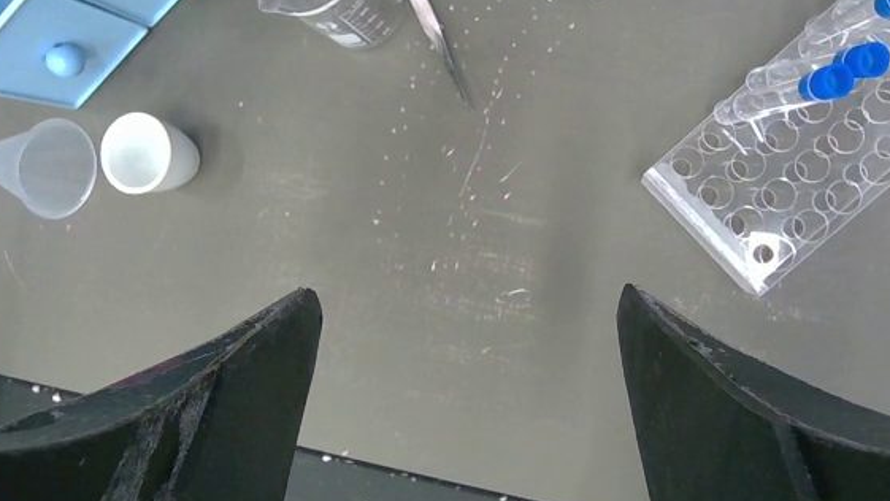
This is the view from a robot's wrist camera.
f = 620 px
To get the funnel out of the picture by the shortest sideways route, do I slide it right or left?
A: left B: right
A
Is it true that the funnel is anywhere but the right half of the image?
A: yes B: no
A
